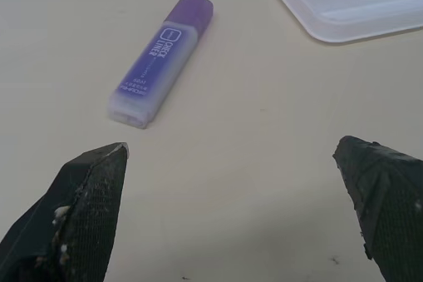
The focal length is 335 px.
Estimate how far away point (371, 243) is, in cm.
8.4
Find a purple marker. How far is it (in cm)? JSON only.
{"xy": [160, 60], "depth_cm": 20.0}
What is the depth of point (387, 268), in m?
0.078
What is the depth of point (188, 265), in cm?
13.1
